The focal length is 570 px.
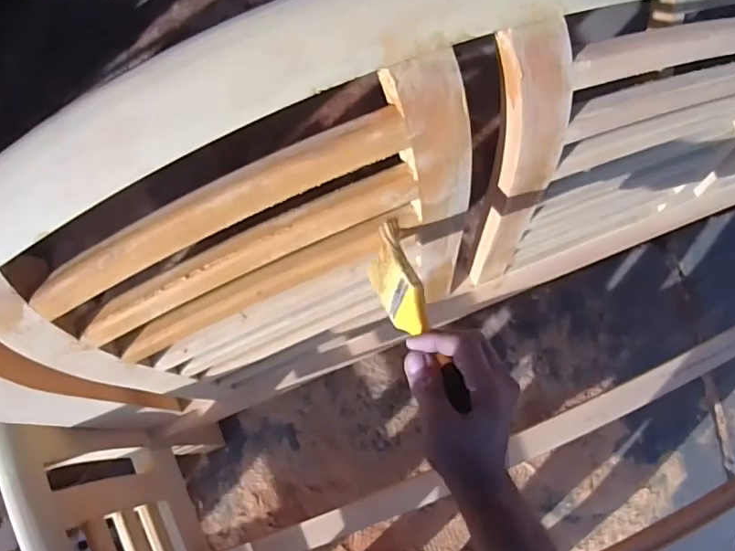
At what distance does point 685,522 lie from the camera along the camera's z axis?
0.764m

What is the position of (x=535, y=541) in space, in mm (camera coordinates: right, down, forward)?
(130, 193, 375)

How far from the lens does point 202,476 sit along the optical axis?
3.949 feet

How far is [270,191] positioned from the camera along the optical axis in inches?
15.84

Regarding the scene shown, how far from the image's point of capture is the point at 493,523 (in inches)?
15.05

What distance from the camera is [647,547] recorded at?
760mm

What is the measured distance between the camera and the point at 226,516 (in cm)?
117.1

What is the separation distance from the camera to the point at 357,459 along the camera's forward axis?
4.028 feet

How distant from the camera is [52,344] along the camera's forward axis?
0.429m

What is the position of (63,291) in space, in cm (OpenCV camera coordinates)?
(-23.2, 0.4, 39.1)

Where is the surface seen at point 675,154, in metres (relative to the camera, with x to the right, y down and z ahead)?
(0.400, -0.178, 0.651)

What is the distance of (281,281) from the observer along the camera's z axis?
523 millimetres

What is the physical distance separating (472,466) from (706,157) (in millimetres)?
615
